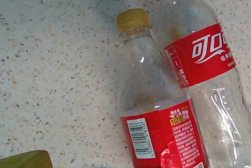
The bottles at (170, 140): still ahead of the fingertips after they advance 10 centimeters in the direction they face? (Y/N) N
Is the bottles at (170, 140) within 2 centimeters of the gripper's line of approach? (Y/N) N
